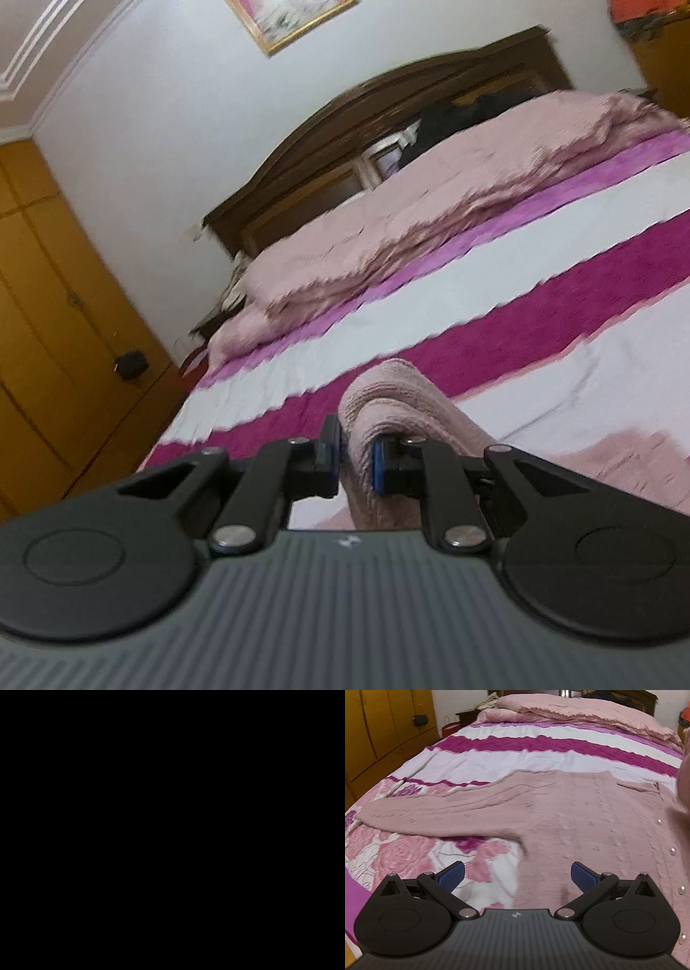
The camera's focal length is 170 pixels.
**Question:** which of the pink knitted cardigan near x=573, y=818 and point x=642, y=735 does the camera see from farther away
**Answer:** Point x=642, y=735.

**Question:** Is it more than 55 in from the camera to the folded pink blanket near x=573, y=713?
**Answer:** No.

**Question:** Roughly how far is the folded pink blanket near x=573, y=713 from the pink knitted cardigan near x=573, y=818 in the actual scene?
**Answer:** 36.5 in.

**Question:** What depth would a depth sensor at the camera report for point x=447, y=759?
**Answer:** 18.1 in.

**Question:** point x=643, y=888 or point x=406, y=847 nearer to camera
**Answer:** Point x=643, y=888.

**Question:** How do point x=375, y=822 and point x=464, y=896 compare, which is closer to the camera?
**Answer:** Point x=464, y=896.

